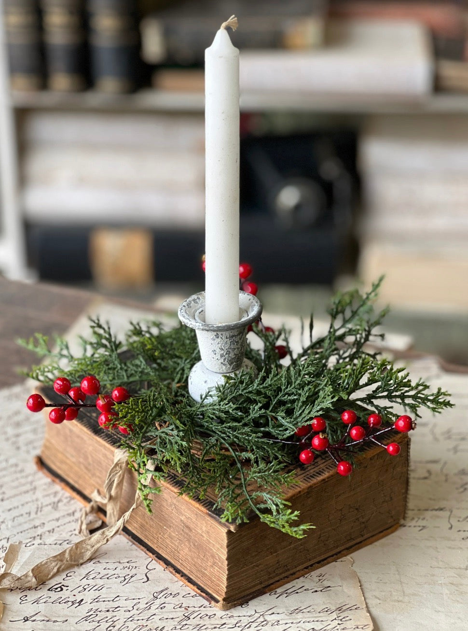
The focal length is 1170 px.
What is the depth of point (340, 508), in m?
0.758
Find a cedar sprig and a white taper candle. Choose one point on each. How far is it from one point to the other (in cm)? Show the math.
Cedar sprig: pixel (245, 406), depth ~ 75.5 cm
White taper candle: pixel (223, 177), depth ~ 69.3 cm
Offset across the image ~ 14.1 cm
Depth offset = 75.5 - 69.3 = 6.2 cm
Total distance = sqrt(offset across the image**2 + depth offset**2) = sqrt(14.1**2 + 6.2**2) = 15.4 cm
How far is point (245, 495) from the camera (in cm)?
70.8
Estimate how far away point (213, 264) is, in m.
0.716
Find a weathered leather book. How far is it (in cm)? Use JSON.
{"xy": [234, 544], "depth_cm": 70.7}
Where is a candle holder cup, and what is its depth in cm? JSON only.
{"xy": [217, 343], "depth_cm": 74.7}
